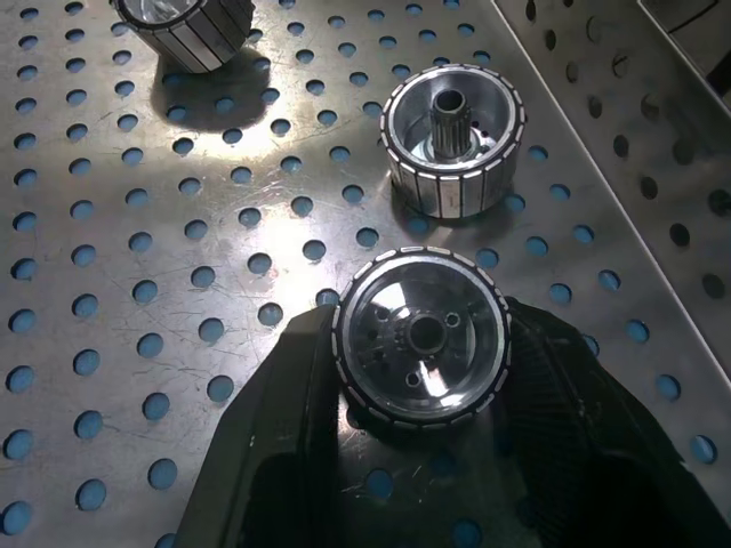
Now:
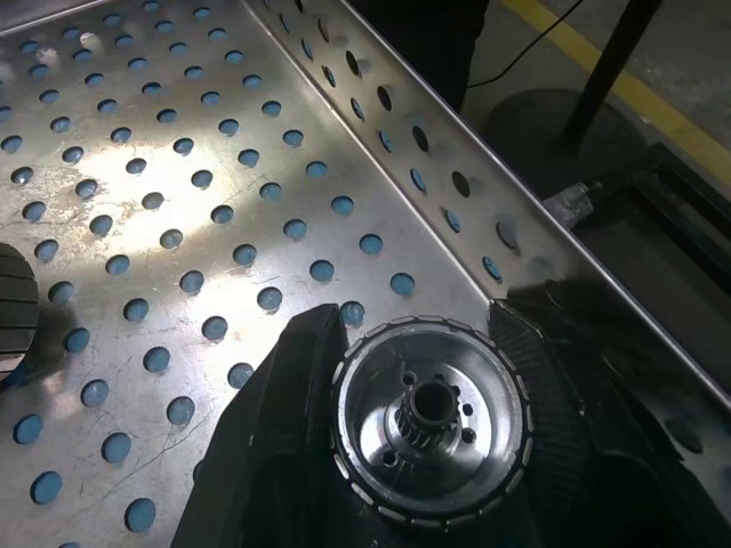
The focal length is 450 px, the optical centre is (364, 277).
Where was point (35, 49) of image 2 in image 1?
out of view
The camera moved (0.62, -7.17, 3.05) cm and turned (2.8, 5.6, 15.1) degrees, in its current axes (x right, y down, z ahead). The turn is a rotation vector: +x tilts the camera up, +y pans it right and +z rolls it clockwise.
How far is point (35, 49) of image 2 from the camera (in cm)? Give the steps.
Same point in image 1: out of view, so can't triangulate
Depth by eye ≈ 17.9 cm
